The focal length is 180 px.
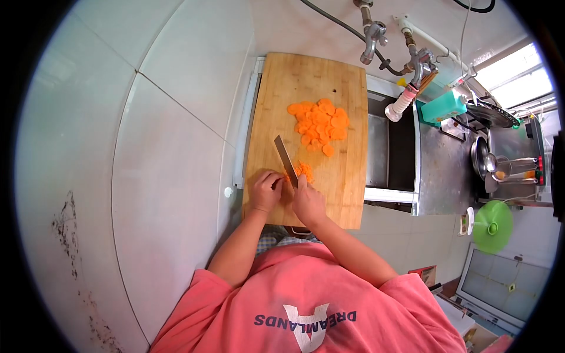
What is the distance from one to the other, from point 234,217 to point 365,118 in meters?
0.53

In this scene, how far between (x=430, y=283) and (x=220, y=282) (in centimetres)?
228.9

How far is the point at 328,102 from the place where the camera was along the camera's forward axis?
51.6 cm

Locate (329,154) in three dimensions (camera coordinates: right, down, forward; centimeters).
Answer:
(11.1, -6.6, 51.9)

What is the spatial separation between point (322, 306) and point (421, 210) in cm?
59.5

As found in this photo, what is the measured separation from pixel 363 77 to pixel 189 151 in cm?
60.5

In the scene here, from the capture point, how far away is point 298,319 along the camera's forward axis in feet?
0.65

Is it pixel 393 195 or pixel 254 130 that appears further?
pixel 393 195

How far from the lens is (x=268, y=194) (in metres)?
0.44

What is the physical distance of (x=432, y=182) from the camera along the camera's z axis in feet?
1.88

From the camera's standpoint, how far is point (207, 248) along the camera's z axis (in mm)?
334

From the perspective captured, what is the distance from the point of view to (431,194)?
1.878 feet

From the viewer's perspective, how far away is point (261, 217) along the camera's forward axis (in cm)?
43.3

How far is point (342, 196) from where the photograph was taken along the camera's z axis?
523 mm

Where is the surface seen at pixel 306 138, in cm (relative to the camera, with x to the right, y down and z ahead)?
(4.3, -11.1, 51.6)

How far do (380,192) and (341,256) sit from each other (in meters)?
0.32

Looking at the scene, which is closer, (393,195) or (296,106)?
(296,106)

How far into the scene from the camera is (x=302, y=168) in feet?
1.68

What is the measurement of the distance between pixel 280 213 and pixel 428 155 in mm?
618

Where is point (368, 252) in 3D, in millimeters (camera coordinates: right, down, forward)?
(160, 157, 326)
